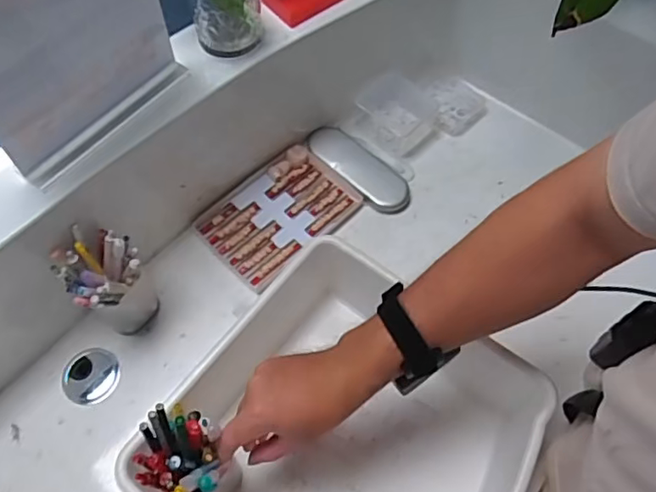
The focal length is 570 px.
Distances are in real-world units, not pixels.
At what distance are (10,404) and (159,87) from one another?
0.412 meters

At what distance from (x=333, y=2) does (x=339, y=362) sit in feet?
1.524

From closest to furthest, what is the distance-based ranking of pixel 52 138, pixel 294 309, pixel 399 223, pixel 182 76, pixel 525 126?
1. pixel 52 138
2. pixel 182 76
3. pixel 294 309
4. pixel 399 223
5. pixel 525 126

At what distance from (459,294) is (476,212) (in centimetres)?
36.2

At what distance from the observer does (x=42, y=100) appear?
534 mm

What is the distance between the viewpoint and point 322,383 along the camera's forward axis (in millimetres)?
479

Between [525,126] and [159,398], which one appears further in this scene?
[525,126]

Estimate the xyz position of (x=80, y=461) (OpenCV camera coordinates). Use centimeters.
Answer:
(-27.9, 24.3, 62.6)

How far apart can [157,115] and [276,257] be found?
237 millimetres

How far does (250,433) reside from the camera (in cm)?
47.4

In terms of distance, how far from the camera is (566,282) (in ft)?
1.443

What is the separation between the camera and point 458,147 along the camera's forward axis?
85.6cm

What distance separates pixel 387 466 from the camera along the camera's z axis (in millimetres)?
622

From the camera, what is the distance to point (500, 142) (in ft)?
2.806

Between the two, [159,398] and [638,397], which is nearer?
[638,397]

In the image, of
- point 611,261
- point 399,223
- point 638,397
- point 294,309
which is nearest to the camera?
point 638,397

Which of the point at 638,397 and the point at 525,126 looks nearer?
the point at 638,397

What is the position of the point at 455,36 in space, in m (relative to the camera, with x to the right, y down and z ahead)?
(0.181, -0.299, 0.812)

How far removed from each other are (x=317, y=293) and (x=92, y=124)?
1.077ft

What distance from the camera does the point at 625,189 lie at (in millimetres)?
357

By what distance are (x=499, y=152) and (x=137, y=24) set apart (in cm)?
53.4

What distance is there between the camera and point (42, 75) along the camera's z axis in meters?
0.523

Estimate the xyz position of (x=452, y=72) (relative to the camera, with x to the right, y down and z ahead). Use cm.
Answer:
(18.9, -26.3, 86.5)
